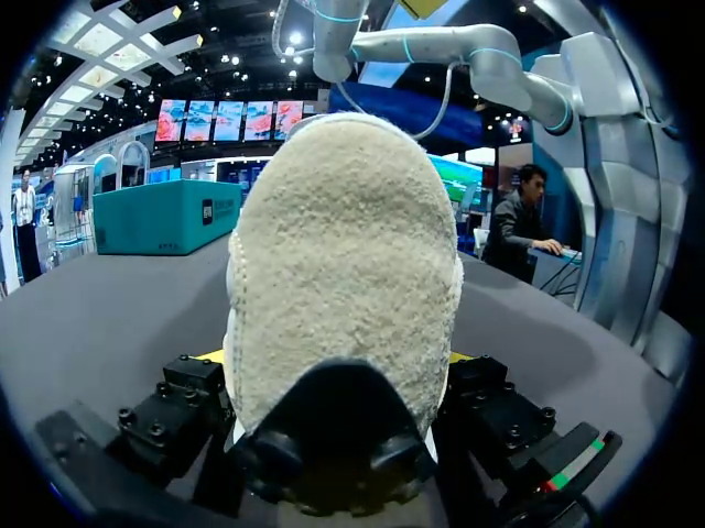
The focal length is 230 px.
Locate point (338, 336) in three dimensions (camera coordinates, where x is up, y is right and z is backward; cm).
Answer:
(-1.7, -0.2, -5.3)

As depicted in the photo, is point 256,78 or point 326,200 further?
point 256,78

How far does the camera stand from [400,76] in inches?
141.89

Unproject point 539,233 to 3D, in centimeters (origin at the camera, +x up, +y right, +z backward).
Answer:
(20.4, 133.0, -118.2)

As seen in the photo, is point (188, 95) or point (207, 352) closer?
point (207, 352)

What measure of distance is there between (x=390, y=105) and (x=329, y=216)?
2752 millimetres

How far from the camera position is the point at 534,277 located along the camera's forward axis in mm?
888

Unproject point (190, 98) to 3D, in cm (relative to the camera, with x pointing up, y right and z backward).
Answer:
(390.4, -367.4, -351.4)

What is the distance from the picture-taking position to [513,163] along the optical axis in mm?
3365

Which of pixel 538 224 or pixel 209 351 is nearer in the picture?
pixel 209 351

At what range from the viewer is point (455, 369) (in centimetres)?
6.9

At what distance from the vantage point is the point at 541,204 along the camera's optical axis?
1.141m

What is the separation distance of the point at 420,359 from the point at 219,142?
577.2 cm

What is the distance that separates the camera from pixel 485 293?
0.278 meters

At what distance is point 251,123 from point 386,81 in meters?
3.104

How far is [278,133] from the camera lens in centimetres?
440.6

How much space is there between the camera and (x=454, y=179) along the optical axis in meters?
2.407

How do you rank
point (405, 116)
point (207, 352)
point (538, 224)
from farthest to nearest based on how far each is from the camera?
point (405, 116) > point (538, 224) > point (207, 352)

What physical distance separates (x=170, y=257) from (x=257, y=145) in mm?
5134

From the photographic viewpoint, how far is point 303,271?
0.179ft

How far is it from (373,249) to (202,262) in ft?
1.216

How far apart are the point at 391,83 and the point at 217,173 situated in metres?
4.364

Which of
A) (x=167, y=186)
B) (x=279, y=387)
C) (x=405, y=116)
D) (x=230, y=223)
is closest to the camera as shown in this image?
(x=279, y=387)
